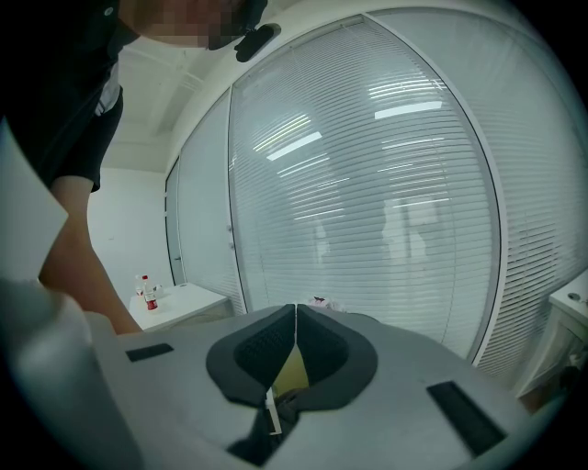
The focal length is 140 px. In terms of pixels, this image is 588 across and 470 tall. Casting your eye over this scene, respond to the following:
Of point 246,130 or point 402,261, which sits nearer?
point 402,261

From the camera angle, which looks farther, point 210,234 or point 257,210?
point 210,234

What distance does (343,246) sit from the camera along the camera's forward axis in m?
0.45

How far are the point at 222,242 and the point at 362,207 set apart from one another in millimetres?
756

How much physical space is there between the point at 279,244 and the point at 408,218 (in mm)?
474

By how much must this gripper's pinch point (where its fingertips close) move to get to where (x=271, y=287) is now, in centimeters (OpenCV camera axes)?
(-10.6, 20.0, 51.2)

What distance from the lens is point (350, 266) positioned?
0.44m

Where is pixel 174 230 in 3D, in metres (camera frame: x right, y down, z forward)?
(-1.537, -0.036, 1.426)

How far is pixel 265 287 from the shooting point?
64.0cm

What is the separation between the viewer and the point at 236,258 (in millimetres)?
709

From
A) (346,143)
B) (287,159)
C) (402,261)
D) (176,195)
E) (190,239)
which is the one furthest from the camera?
(176,195)

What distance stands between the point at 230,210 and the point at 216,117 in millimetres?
866

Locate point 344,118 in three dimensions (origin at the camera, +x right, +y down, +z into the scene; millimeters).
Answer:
(180, -420, 405)

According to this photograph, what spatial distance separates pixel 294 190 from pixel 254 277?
463 millimetres

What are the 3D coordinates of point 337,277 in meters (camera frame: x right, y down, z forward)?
(0.148, 0.156, 0.466)

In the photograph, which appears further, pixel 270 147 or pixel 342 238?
pixel 270 147

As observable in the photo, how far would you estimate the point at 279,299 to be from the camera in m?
0.60

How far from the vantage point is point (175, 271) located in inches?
59.70

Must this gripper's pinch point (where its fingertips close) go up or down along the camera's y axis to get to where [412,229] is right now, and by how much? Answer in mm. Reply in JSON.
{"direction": "up", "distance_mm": 67}

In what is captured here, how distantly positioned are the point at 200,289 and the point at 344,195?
1.21m

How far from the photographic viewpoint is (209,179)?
0.84 meters

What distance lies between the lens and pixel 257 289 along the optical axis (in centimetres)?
66.7

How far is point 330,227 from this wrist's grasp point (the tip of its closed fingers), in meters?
0.39

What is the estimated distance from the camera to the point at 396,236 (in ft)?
1.20

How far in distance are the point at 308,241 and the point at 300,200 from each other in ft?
0.52

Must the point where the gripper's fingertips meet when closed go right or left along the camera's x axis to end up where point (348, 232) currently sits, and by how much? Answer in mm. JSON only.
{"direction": "right", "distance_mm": 182}

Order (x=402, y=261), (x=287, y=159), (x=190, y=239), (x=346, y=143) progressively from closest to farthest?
(x=402, y=261)
(x=346, y=143)
(x=287, y=159)
(x=190, y=239)
